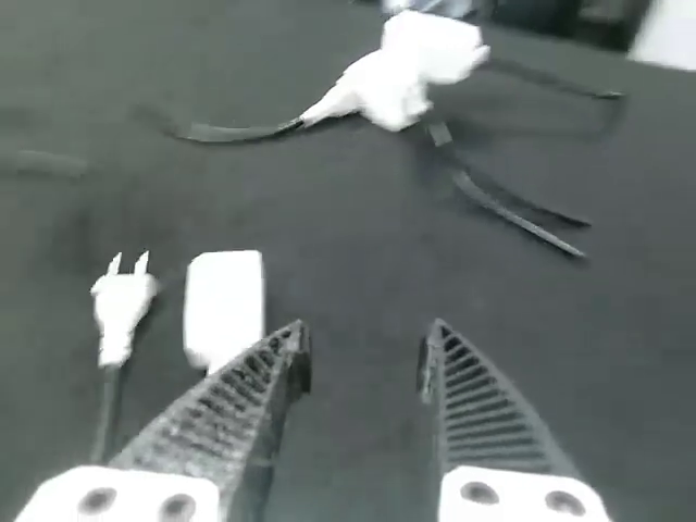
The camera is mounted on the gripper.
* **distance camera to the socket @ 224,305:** 8.3 in.
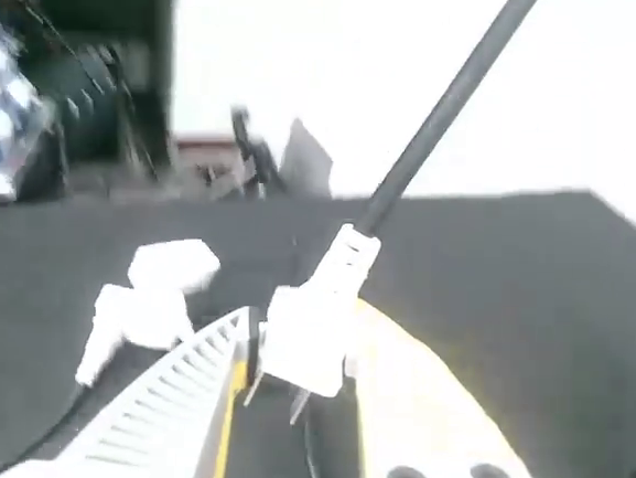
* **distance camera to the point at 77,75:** 34.2 in.
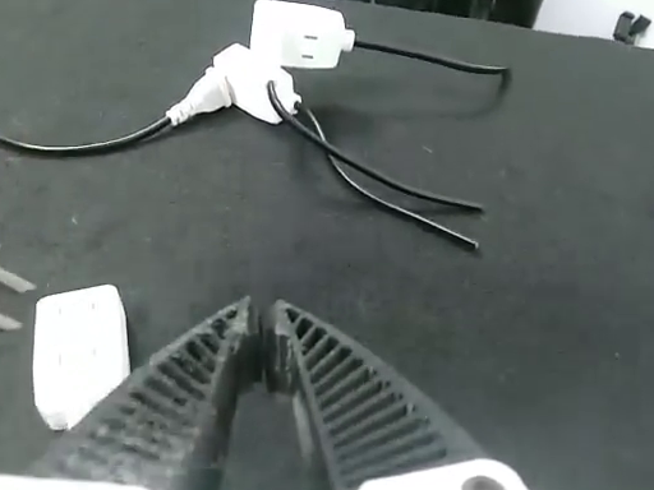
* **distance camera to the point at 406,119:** 12.3 in.
